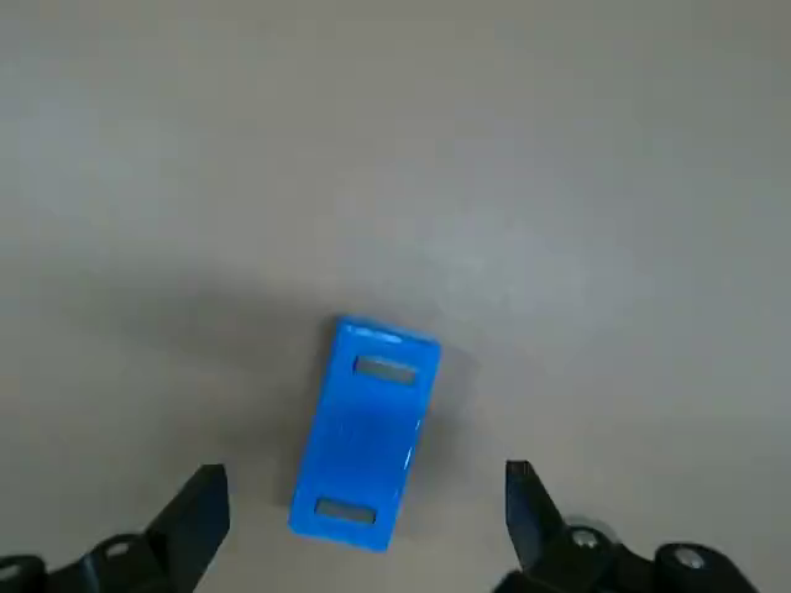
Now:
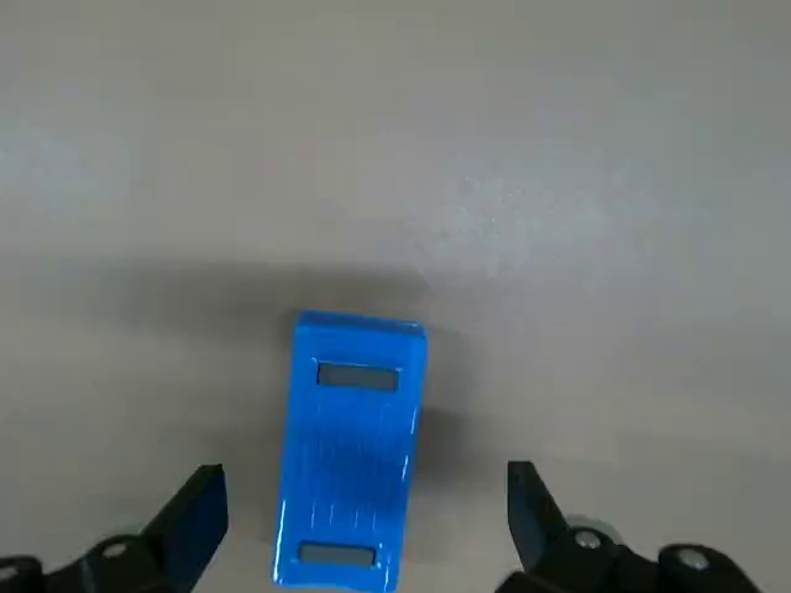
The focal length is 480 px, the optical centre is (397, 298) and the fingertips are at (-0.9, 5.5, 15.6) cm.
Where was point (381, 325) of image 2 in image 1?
[404, 335]
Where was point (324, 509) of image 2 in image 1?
[340, 475]
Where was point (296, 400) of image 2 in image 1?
[330, 385]
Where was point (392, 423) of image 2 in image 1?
[406, 412]
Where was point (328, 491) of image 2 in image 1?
[345, 460]
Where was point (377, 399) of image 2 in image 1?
[397, 392]
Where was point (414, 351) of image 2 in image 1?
[430, 357]
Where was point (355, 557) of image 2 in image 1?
[359, 516]
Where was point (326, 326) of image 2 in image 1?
[366, 328]
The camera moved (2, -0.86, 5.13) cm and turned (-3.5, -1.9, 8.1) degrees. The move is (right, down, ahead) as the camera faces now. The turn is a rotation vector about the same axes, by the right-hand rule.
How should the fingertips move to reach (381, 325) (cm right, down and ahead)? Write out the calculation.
In image 1: (404, 335)
Lens distortion: small
With the camera's turn undone = (404, 335) rotated by (3.5, 1.9, -8.1) degrees = (423, 303)
Parallax in x = 423 − 381 = 42 px
Pixels from centre = 423 − 397 = 26 px
Depth = (focal length × move right − pixels from centre × move ahead) / parallax = (480 × 2 − 26 × 5.13) / 42 = (960 − 133.38) / 42 = 826.62 / 42 = 19.7 cm
Right of the camera = (x − centre x) × depth / focal length = (381 − 397) × 19.7 / 480 = -0.7 cm
Down from the camera = (y − centre y) × depth / focal length = (325 − 298) × 19.7 / 480 = 1.1 cm
Offset = (right, down, depth) − fingertips = (-0.7, 1.1, 19.7) − (-0.9, 5.5, 15.6) = (0.2, -4.4, 4.1) cm
Between the fingers? no
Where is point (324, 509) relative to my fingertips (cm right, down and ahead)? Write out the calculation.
In image 1: (340, 475)
Lens distortion: small
With the camera's turn undone = (340, 475) rotated by (3.5, 1.9, -8.1) degrees = (380, 447)
Parallax in y = 447 − 509 = -62 px
Pixels from centre = 447 − 298 = 149 px
Depth = (focal length × move down − pixels from centre × move ahead) / parallax = (480 × (-0.86) − 149 × 5.13) / (-62) = (-412.8 − 764.37) / (-62) = -1177.17 / (-62) = 19.0 cm
Right of the camera = (x − centre x) × depth / focal length = (324 − 397) × 19.0 / 480 = -2.9 cm
Down from the camera = (y − centre y) × depth / focal length = (509 − 298) × 19.0 / 480 = 8.4 cm
Offset = (right, down, depth) − fingertips = (-2.9, 8.4, 19.0) − (-0.9, 5.5, 15.6) = (-2.0, 2.9, 3.4) cm
Between the fingers? no
